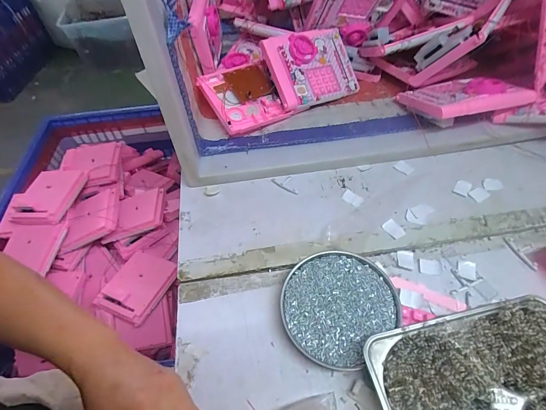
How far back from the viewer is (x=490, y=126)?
1.713 ft

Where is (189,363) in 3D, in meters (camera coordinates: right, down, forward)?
(-0.096, 0.181, 0.363)

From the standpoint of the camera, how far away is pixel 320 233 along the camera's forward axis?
1.462ft

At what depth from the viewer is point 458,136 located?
0.528 meters

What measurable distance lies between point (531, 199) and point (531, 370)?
0.865 feet

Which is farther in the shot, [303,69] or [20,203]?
[20,203]

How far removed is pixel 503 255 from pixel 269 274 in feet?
1.023

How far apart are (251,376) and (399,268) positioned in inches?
8.96

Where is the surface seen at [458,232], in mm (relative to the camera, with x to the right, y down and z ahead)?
(258, 38, 442)

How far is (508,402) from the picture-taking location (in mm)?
293

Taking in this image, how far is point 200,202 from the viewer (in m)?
0.494

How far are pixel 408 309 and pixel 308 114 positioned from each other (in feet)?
1.189

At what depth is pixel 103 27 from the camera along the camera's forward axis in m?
1.770

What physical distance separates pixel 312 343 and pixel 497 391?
0.581 ft

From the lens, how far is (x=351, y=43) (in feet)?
2.077

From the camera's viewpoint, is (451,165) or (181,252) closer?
(181,252)

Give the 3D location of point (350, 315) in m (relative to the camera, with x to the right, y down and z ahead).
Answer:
(0.090, 0.129, 0.371)

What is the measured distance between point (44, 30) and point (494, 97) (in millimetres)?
2390

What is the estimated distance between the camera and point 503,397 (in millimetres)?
296

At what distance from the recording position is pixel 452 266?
1.367 feet

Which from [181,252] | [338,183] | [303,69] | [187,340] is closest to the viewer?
[187,340]

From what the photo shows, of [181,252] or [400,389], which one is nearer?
[400,389]

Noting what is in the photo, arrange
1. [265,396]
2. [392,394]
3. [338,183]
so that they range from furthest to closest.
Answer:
[338,183] → [265,396] → [392,394]
